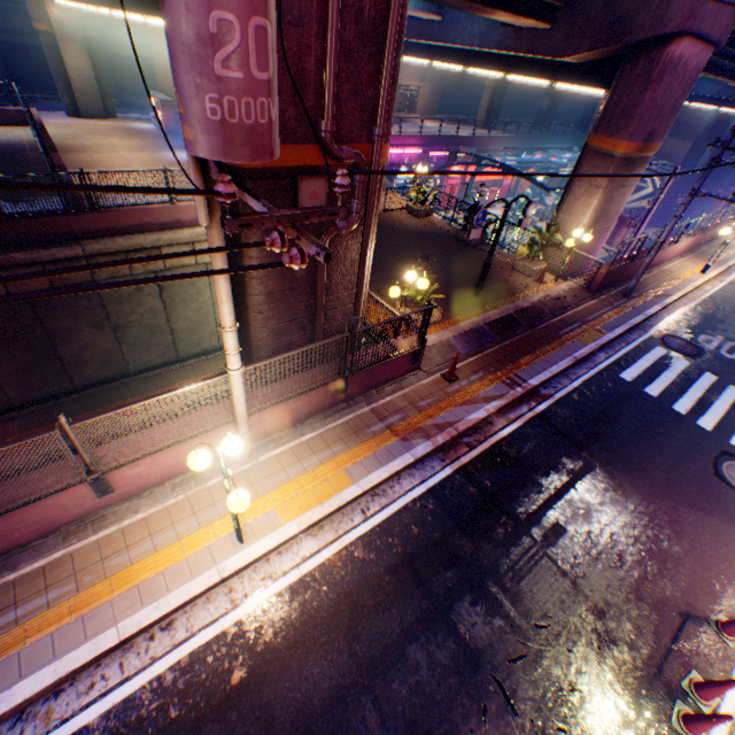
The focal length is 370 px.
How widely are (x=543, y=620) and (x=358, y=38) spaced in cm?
970

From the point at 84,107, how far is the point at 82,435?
107ft

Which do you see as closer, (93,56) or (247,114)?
(247,114)

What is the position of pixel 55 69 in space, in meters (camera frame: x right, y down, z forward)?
(-20.64, -19.73, 24.33)

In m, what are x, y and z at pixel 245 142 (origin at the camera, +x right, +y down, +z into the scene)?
(-0.98, -1.81, 2.96)

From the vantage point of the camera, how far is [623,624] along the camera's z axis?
611cm

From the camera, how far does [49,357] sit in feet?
46.3

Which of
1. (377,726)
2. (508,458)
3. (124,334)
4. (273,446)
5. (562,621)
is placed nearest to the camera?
(377,726)

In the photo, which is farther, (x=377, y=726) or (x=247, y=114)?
(x=377, y=726)

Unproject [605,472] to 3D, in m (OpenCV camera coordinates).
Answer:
(5.49, 2.42, 8.47)

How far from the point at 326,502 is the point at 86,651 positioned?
3771 millimetres

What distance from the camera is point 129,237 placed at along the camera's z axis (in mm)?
13375

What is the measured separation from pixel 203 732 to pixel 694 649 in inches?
294

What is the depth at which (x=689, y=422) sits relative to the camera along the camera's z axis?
33.4ft

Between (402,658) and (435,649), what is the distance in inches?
20.9

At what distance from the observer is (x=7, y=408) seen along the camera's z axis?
46.8 feet

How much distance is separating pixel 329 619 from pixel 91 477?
13.9ft

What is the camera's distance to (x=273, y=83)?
9.57 feet

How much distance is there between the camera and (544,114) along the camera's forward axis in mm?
55750

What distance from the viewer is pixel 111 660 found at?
496cm

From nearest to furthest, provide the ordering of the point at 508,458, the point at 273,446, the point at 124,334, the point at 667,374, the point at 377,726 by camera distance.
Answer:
1. the point at 377,726
2. the point at 273,446
3. the point at 508,458
4. the point at 667,374
5. the point at 124,334

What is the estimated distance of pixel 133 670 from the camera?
4.93 metres

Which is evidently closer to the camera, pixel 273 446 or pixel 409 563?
pixel 409 563
